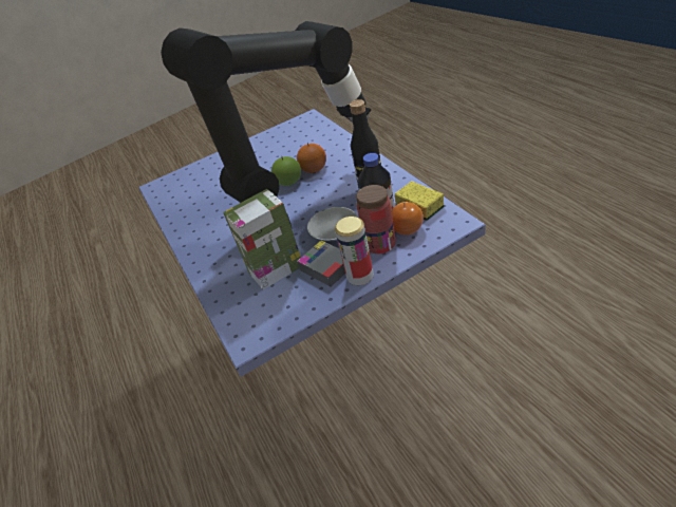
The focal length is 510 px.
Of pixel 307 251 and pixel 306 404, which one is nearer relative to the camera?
pixel 307 251

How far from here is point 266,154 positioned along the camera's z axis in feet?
4.649

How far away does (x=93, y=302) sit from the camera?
7.449 ft

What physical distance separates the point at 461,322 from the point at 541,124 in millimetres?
1380

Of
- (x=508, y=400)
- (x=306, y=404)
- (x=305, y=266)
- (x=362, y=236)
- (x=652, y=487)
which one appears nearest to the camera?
(x=362, y=236)

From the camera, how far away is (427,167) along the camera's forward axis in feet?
8.380

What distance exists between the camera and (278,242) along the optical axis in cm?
98.5

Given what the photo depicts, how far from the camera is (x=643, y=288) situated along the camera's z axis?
1.777 meters

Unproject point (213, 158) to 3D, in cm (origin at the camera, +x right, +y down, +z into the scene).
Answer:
(-35.2, -26.9, 145.5)

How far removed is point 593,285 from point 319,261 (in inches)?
49.31

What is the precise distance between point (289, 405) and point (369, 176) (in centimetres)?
97.0

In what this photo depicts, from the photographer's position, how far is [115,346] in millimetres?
2045

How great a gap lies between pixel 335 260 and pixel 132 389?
48.82 inches

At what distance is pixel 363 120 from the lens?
3.442 feet

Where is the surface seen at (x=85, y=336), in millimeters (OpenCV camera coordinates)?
(-1048, 344, 2123)

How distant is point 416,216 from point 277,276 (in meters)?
0.304

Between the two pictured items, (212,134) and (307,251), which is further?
(307,251)

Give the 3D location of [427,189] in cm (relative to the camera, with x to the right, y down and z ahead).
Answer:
(19.3, -13.8, 110.5)

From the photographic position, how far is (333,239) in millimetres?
1063

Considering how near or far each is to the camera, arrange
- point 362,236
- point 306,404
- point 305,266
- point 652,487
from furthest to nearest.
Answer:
point 306,404, point 652,487, point 305,266, point 362,236

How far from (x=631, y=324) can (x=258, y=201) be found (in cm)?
136.5

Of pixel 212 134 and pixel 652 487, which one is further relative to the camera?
pixel 652 487

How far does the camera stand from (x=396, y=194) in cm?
111.4
